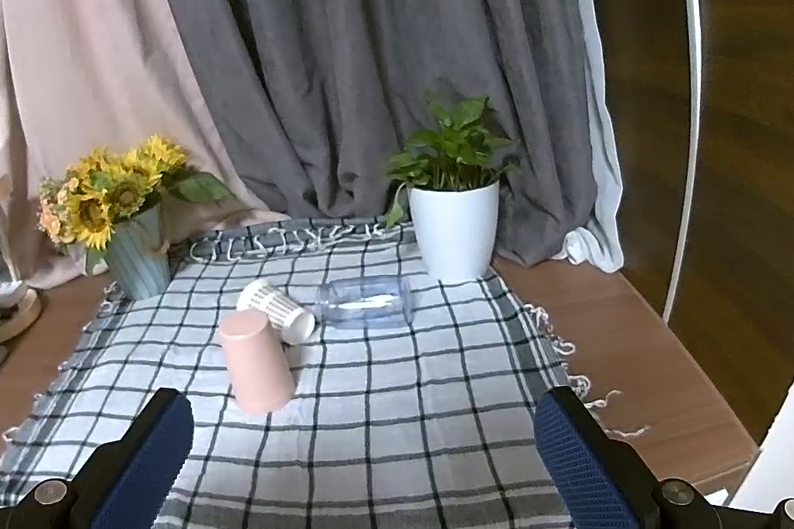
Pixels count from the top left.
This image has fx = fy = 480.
Which side should I shove the pink cup from, left or right, so it slides out of the frame across the closer side edge?

right

If the two vertical halves of the frame changed places, would the pink cup be found to the left of the centre line?

no

